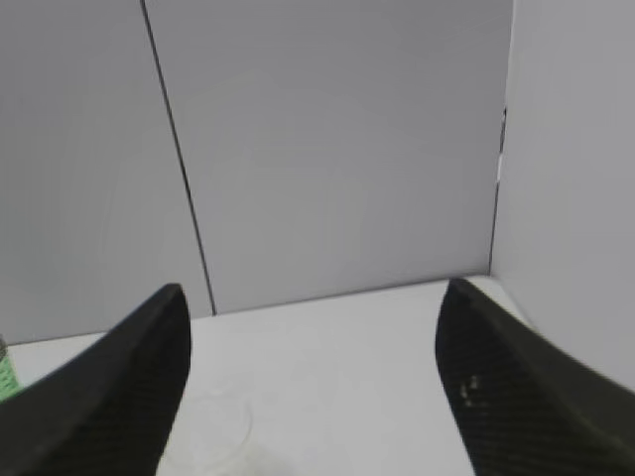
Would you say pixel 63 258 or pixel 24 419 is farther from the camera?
pixel 63 258

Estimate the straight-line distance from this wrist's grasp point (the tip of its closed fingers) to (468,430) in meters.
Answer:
0.042

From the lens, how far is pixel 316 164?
0.582 metres

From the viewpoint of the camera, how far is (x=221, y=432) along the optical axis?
49.3 cm

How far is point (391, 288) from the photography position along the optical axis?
2.204 ft

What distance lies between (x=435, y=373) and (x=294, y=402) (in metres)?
0.155

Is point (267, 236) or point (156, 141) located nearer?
point (156, 141)

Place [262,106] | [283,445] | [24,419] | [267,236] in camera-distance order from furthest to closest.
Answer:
[267,236], [262,106], [283,445], [24,419]

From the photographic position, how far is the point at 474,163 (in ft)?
1.981

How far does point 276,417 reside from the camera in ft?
1.650

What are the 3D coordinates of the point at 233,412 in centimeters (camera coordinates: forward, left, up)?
(51.4, 9.1, -20.2)

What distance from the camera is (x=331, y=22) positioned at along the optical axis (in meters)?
0.512

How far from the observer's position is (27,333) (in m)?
0.654

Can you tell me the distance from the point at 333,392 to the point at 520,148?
0.349 meters

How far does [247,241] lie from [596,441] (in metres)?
0.575

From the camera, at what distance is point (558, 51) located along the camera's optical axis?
0.481m

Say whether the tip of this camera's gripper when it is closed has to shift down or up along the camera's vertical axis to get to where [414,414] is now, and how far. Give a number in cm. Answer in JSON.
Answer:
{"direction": "down", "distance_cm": 16.9}

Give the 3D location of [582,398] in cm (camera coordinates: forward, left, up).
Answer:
(7.2, -3.9, -2.6)

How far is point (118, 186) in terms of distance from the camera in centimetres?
56.9

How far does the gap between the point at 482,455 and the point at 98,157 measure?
0.545 meters

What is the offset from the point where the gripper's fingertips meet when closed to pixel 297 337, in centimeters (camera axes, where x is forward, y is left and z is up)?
(48.3, 2.7, -12.1)

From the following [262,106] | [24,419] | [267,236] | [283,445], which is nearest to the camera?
[24,419]

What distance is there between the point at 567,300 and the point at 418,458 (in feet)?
0.763

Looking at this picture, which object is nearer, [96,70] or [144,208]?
[96,70]

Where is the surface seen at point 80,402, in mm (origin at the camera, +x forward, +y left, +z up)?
(71, 34, -26)

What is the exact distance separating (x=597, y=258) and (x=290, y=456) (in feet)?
1.142

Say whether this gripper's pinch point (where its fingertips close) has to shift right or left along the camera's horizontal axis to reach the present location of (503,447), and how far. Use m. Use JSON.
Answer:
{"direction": "right", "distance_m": 0.034}
